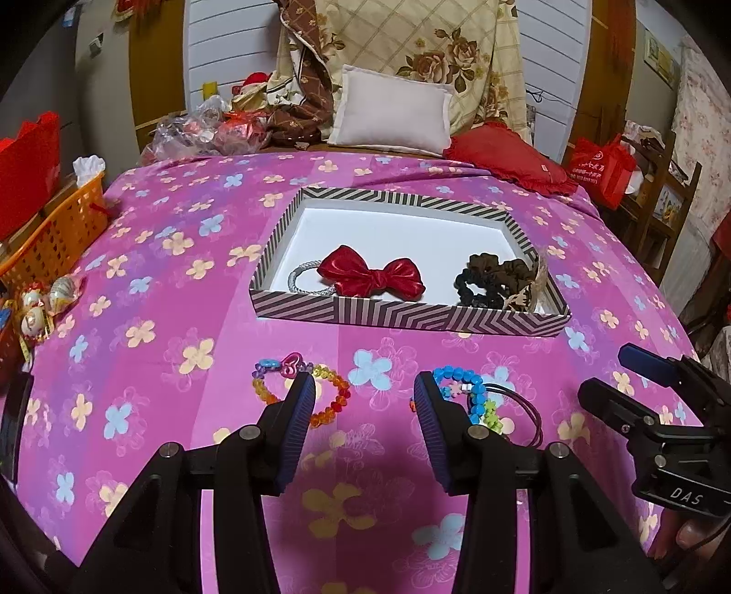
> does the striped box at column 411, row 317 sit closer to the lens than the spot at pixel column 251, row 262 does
Yes.
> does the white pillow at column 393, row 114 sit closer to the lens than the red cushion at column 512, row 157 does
No.
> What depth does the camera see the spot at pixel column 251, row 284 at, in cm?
23.9
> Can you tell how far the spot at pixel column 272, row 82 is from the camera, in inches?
28.5
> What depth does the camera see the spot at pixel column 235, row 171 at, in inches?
21.2
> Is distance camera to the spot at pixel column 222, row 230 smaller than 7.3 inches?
No.
